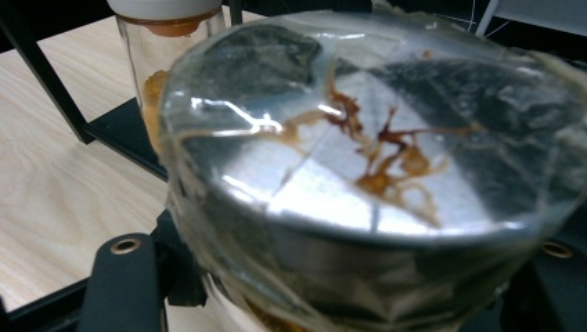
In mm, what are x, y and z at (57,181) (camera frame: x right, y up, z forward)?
(-167, -12, 212)

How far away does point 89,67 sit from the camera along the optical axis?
1.059ft

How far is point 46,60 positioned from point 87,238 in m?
0.118

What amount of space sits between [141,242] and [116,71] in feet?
1.029

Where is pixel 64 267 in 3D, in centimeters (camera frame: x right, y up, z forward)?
(-12.9, -5.8, 16.9)

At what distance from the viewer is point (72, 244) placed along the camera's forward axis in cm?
17.9

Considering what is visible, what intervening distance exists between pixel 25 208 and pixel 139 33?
148 millimetres

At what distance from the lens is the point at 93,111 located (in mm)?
268

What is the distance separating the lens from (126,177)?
21.5cm

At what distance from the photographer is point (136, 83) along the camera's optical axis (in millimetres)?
165

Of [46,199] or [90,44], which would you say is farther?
[90,44]

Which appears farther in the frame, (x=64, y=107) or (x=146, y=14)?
(x=64, y=107)

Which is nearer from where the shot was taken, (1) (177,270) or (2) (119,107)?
(1) (177,270)

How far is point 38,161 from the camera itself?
226mm

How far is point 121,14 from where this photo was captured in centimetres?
13.8

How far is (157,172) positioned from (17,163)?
11.7cm

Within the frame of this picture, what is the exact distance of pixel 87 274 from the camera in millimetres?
166
